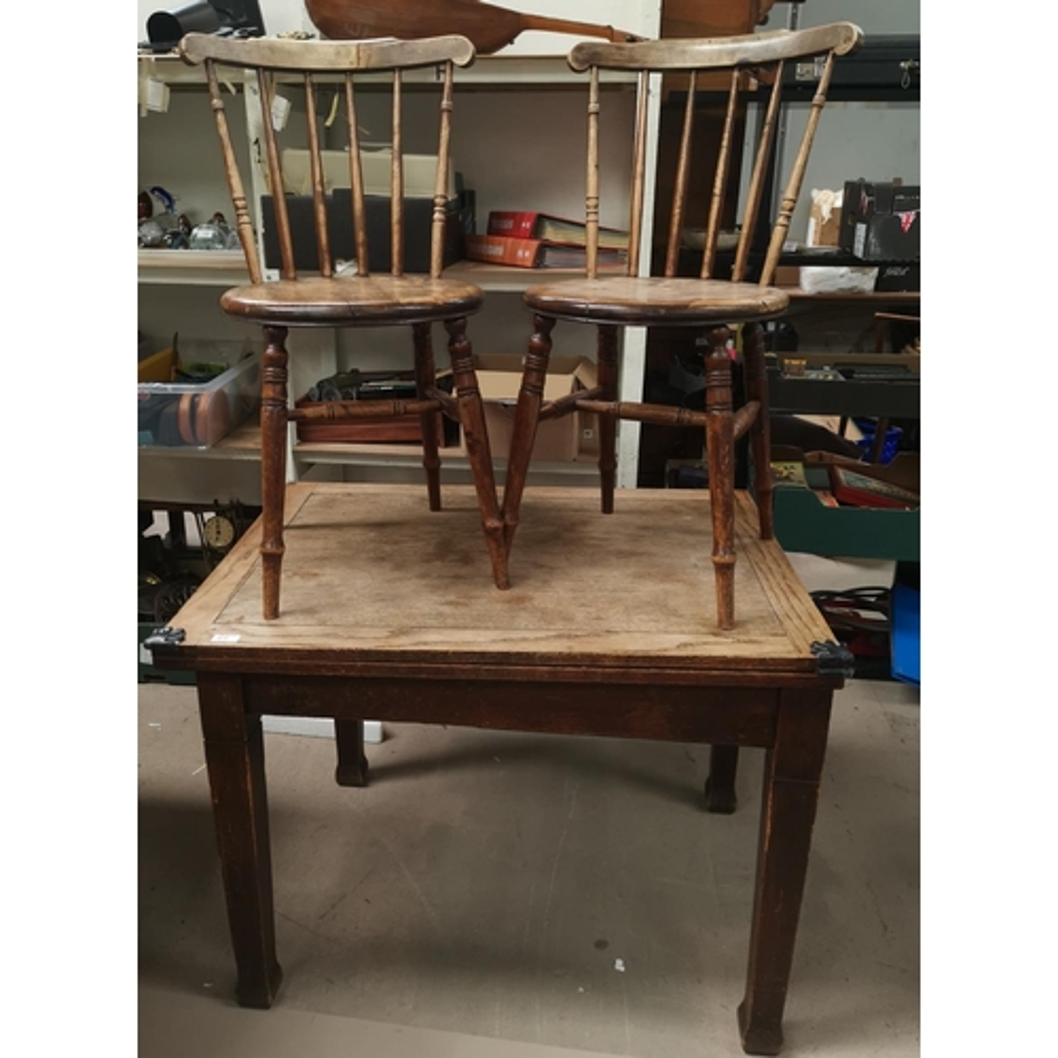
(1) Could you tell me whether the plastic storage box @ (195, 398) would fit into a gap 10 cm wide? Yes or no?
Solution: no
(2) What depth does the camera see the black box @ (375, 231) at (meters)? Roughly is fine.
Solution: roughly 2.64 m
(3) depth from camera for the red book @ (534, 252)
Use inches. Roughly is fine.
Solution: roughly 107 in
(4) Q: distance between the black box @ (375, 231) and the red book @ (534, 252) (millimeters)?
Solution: roughly 310 mm
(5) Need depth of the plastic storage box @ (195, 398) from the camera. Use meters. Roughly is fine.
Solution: roughly 2.76 m
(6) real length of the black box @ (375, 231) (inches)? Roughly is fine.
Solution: roughly 15 in
